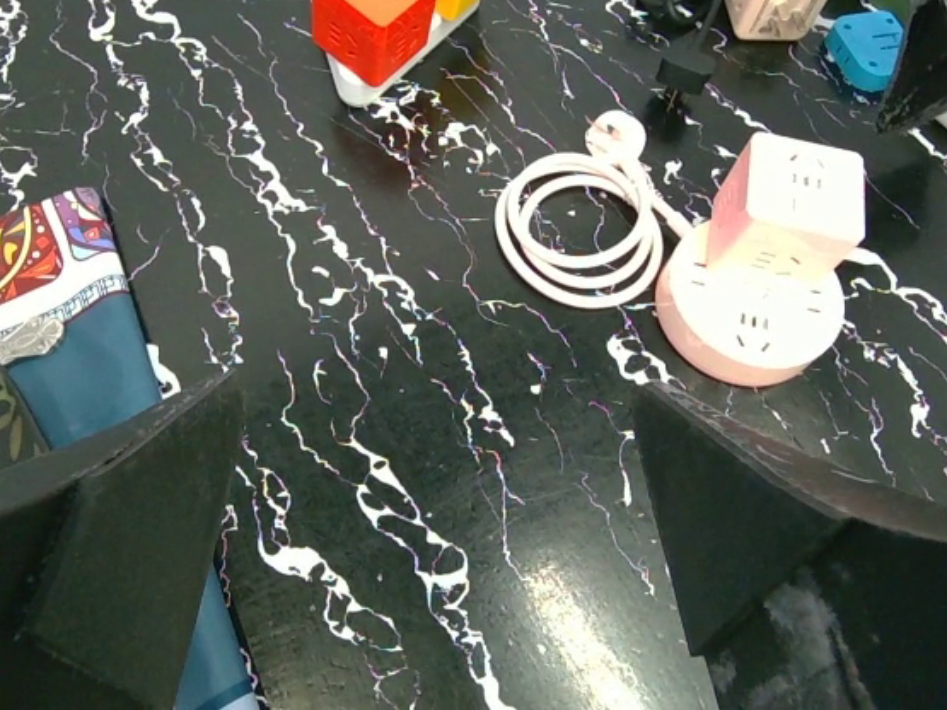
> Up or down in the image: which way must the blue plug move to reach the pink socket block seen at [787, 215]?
down
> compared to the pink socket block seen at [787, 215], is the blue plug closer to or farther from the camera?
farther
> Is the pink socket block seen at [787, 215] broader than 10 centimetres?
no
